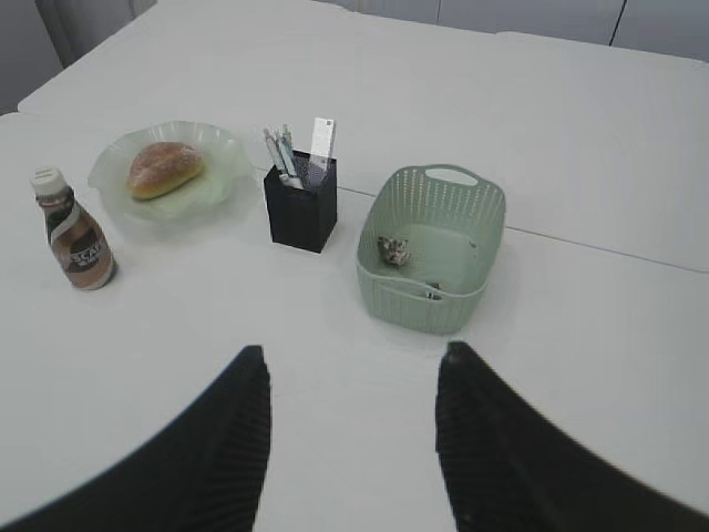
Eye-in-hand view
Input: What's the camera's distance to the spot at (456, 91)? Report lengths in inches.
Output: around 39.9 inches
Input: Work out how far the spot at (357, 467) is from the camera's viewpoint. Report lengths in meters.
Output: around 0.528 meters
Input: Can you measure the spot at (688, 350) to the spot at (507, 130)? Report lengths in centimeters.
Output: around 45.3 centimeters
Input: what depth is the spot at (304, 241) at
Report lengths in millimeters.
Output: around 721 millimeters
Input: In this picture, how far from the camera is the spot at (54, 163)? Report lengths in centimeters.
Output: around 86.3 centimeters
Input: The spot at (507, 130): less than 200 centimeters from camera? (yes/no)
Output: yes
